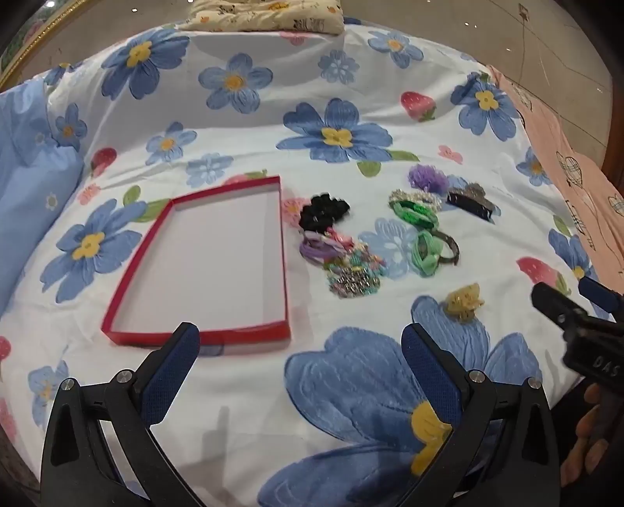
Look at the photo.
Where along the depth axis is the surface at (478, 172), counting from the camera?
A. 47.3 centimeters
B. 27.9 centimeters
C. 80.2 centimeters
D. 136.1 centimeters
A
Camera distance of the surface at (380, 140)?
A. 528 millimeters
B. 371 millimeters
A
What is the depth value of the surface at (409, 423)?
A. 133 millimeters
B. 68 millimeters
A
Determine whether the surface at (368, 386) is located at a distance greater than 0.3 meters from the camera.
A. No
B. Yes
A
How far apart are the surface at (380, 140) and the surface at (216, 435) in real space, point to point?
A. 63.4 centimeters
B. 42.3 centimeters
A
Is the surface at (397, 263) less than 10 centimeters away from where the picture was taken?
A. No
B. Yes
A
